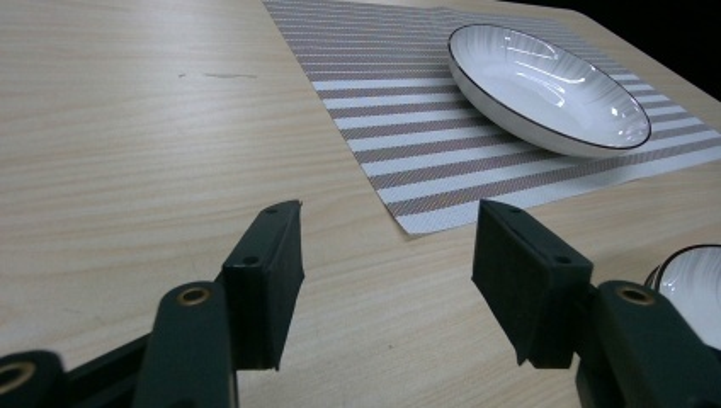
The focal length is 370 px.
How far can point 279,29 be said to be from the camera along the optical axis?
329mm

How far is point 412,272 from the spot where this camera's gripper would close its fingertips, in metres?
0.083

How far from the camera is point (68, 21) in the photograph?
10.26 inches

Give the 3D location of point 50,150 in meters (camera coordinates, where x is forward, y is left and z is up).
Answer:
(0.186, 0.157, 0.027)

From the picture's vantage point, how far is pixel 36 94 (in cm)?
20.8

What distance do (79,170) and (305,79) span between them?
0.164m

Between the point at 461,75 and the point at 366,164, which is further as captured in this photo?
the point at 461,75

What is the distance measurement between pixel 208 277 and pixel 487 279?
0.395ft

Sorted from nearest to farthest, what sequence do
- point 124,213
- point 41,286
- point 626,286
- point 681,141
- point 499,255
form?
point 626,286 < point 499,255 < point 41,286 < point 124,213 < point 681,141

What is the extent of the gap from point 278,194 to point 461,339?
0.119m

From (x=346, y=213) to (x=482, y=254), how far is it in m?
0.114

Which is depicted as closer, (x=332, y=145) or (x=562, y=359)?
(x=562, y=359)

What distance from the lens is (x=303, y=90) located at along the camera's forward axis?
0.899 feet

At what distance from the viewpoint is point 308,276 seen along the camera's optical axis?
0.175m

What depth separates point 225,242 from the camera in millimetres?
176

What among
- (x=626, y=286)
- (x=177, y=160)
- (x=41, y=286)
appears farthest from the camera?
(x=177, y=160)

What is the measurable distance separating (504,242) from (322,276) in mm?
107

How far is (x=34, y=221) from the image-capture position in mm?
160

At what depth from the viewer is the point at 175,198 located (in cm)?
18.5

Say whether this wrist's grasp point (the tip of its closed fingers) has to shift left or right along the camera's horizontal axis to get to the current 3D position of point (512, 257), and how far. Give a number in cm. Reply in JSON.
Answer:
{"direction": "right", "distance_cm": 2.5}

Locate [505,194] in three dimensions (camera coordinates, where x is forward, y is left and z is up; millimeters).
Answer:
(251, -99, 7)

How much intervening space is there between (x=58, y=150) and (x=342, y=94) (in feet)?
0.592

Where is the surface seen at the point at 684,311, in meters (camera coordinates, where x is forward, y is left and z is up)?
(0.190, -0.168, -0.056)

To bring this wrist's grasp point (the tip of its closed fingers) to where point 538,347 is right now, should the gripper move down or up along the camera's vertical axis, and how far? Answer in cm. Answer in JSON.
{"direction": "down", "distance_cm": 2.2}

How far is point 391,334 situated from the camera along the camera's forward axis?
16.6cm

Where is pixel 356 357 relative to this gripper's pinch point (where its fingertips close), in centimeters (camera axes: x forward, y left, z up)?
(4.2, 1.1, -5.7)

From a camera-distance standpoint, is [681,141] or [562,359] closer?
[562,359]
